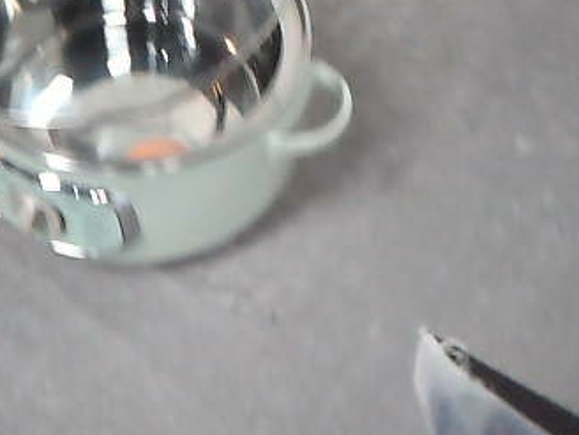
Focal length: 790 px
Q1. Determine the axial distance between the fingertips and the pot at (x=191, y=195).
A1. Approximately 33.7 centimeters.

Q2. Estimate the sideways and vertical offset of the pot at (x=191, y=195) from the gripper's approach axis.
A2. 0.4 centimeters right; 10.0 centimeters down.

